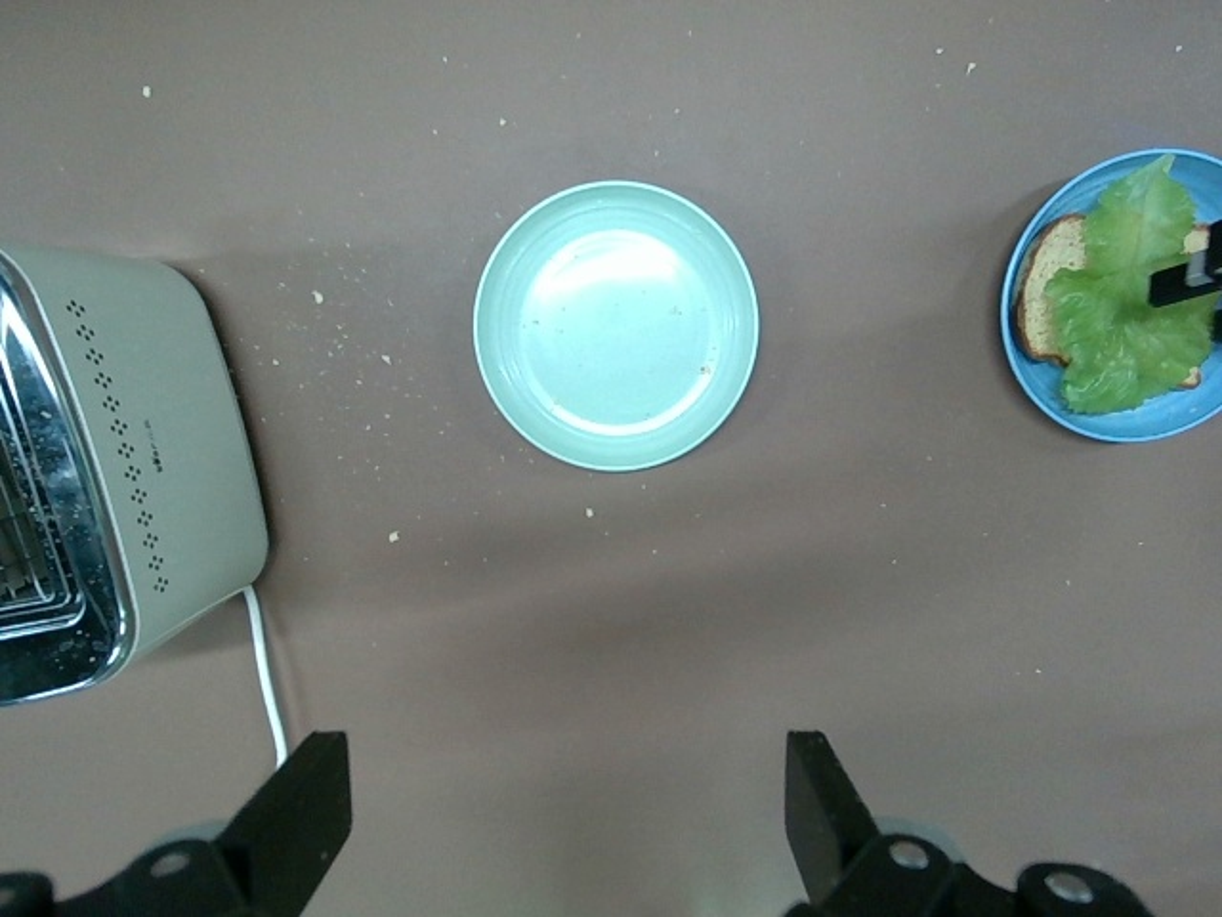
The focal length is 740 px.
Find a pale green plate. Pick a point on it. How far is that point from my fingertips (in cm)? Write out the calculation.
Where the fingertips would meet: pixel (570, 746), depth ≈ 16.4 cm
Pale green plate: pixel (617, 325), depth ≈ 53.2 cm
Ahead = object depth - fingertip depth = 53.2 - 16.4 = 36.8 cm
Right of the fingertips ≈ 1.1 cm
Down from the fingertips ≈ -16.3 cm
Straight-line distance = √(ahead² + right² + down²) = √(36.8² + 1.1² + (-16.3)²) = 40.3 cm
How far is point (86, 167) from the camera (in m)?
0.519
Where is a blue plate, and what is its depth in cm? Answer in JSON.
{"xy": [1018, 306], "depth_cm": 51.3}
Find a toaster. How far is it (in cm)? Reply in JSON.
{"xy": [134, 478], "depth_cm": 40.9}
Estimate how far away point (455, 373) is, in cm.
54.4
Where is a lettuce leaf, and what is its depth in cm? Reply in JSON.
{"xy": [1127, 287], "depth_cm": 49.2}
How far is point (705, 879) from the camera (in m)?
0.616
